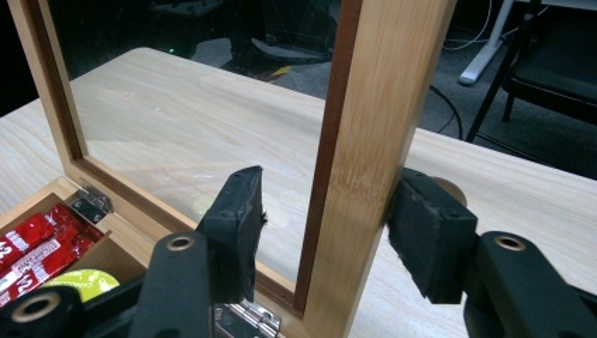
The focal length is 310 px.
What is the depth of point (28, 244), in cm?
18.9
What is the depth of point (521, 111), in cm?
128.0
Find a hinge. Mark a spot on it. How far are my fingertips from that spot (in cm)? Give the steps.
Where the fingertips would meet: at (322, 186), depth ≈ 11.2 cm
Hinge: at (92, 204), depth ≈ 20.6 cm
Forward = object depth - fingertip depth = 20.6 - 11.2 = 9.4 cm
Right of the fingertips ≈ -14.8 cm
Down from the fingertips ≈ 1.8 cm
Straight-line distance = sqrt(forward^2 + right^2 + down^2) = sqrt(9.4^2 + (-14.8)^2 + 1.8^2) = 17.6 cm
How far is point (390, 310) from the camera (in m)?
0.212
